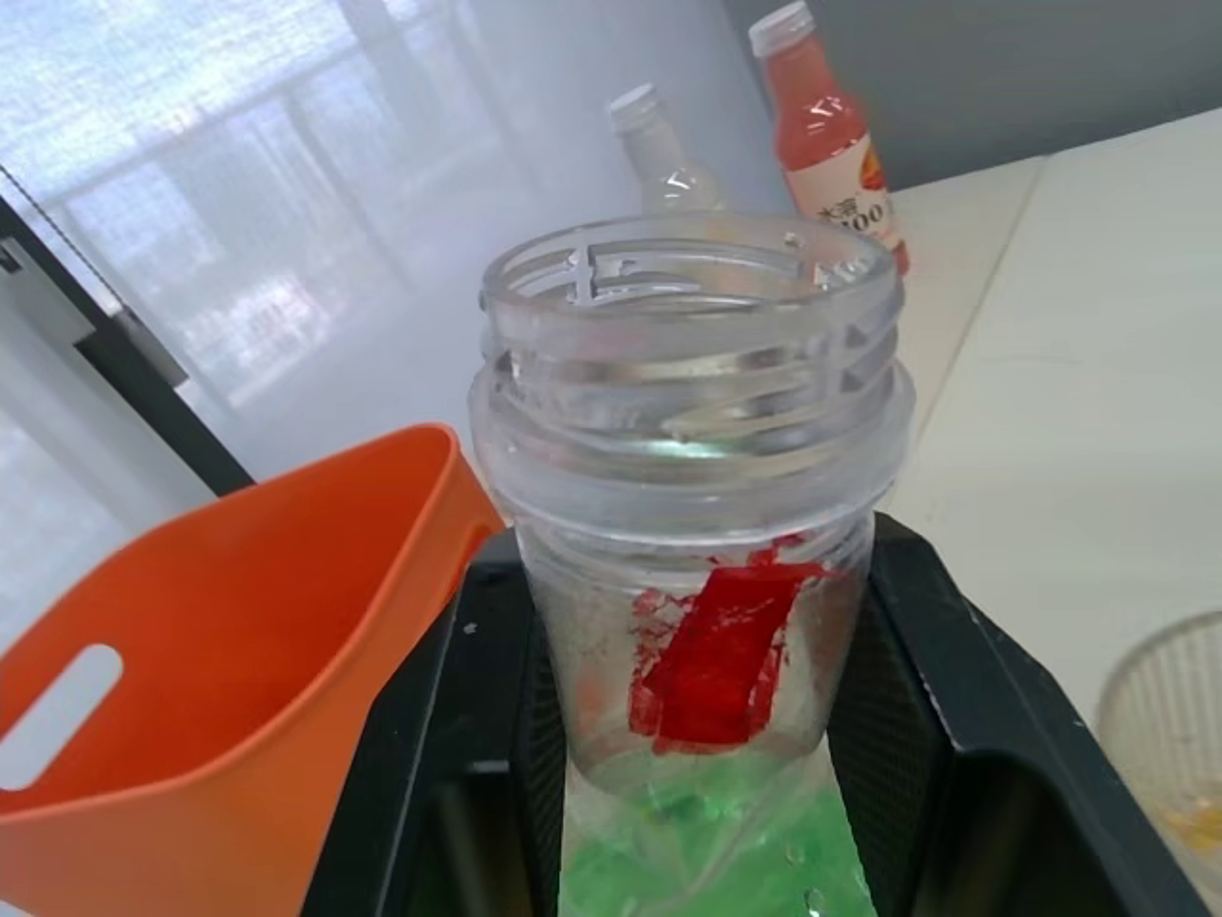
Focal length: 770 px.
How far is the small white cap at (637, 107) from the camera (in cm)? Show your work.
Real span ≈ 3.5 cm
Edge pixels: (611, 120), (658, 97)
Span in the image = √((658 - 611)² + (120 - 97)²) = 52 px
Distance from the camera = focal length × real span / span in the image = 770 × 3.5 / 52 = 51.8 cm
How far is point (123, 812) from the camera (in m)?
0.21
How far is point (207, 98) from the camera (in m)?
0.63
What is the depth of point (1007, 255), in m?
0.54
